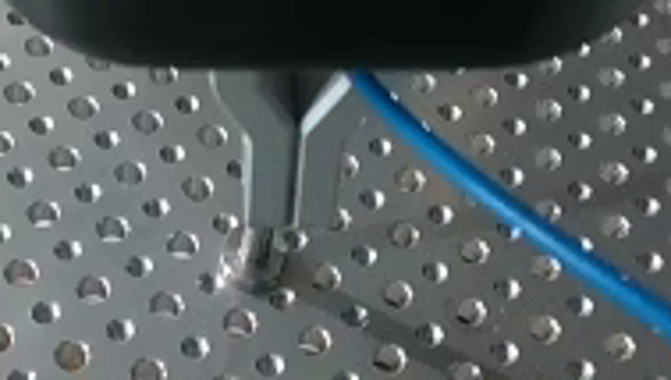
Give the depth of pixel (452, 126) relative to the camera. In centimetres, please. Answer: 34.0
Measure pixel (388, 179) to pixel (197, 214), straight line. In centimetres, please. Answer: 5.9
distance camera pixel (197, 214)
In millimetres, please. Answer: 304
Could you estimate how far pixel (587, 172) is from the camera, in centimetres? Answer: 33.9
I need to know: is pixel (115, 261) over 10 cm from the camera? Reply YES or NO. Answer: YES
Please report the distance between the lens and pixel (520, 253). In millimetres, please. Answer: 316
